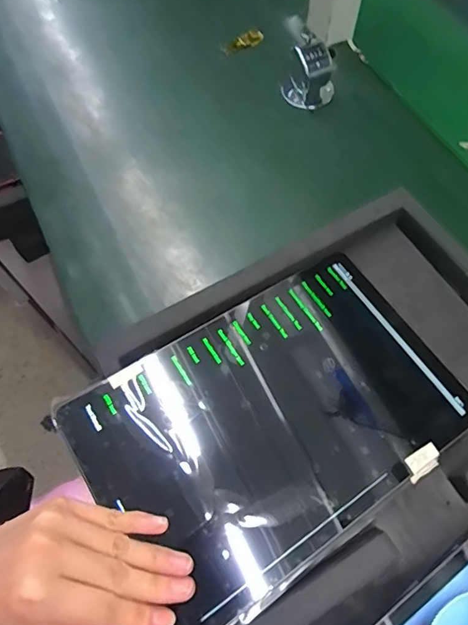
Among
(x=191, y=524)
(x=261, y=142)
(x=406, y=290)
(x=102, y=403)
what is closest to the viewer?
(x=191, y=524)

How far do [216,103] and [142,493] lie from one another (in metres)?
0.41

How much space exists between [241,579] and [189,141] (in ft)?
1.32

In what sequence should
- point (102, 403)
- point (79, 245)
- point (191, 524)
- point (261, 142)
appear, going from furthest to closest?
point (261, 142) → point (79, 245) → point (102, 403) → point (191, 524)

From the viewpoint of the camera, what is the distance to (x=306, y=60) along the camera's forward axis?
1.450 ft

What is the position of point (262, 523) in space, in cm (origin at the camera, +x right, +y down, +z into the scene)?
(1.8, 13.1, 28.4)

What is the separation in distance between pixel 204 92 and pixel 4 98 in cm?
24.7

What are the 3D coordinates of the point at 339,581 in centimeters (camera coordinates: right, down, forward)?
(6.3, 16.1, 27.4)

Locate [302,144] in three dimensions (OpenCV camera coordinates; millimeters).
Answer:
(73, -179, 483)

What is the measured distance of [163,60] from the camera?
21.80 inches

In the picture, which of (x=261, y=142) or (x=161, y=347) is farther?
(x=261, y=142)

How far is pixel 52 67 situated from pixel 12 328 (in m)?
0.99

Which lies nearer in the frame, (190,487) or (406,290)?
(190,487)

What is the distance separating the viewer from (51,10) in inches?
24.91

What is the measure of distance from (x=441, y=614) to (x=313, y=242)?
258 mm

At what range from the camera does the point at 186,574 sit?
0.871 feet

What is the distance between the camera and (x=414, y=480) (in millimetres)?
309

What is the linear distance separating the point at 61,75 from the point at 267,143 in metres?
0.26

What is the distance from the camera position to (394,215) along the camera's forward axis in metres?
0.39

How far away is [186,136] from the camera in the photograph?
48.5cm

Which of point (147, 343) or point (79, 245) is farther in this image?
point (79, 245)

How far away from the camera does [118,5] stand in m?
0.61

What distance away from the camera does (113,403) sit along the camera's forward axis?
31.0 cm
